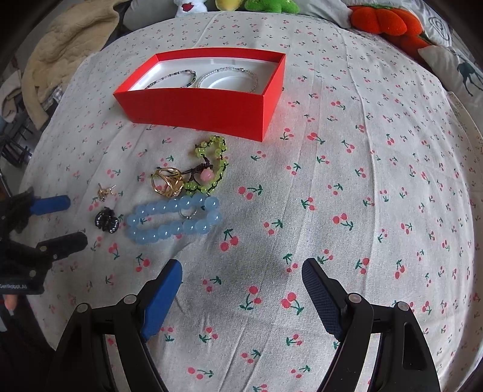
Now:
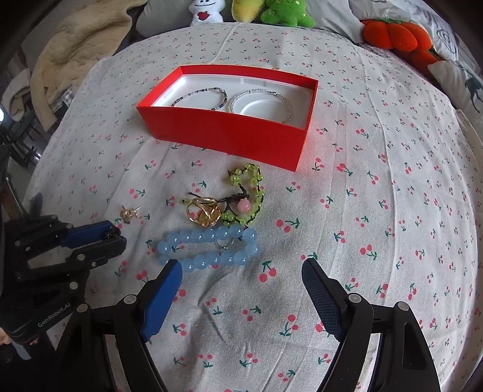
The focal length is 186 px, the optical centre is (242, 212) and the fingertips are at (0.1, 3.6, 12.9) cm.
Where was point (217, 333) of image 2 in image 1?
[177, 304]
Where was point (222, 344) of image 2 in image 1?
[182, 316]
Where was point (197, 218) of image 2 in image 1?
[163, 190]
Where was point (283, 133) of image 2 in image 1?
[244, 101]
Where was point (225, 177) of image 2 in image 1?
[191, 150]
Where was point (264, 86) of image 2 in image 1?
[233, 64]
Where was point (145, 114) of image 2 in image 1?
[121, 99]
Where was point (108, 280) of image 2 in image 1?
[85, 256]
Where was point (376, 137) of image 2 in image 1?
[354, 108]
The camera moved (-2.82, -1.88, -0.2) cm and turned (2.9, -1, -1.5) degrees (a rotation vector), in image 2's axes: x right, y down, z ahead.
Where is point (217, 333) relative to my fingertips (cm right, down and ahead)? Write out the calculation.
Same point in image 1: (177, 304)
Lens distortion: too large to triangulate
Depth by eye ≈ 11.6 cm
Right of the camera ≈ -1.9 cm
Down from the camera ≈ 9.0 cm
Offset = (right, down, depth) - fingertips = (-1.9, 9.0, 11.6) - (0.1, 3.6, 12.9) = (-2.0, 5.4, -1.3) cm
Would the fingertips close on that exact spot? no
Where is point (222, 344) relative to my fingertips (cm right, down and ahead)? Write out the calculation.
Same point in image 1: (182, 316)
Lens distortion: too large to triangulate
Depth by eye ≈ 11.1 cm
Right of the camera ≈ -1.4 cm
Down from the camera ≈ 9.7 cm
Offset = (right, down, depth) - fingertips = (-1.4, 9.7, 11.1) - (0.1, 3.6, 12.9) = (-1.5, 6.1, -1.8) cm
Would the fingertips close on that exact spot? no
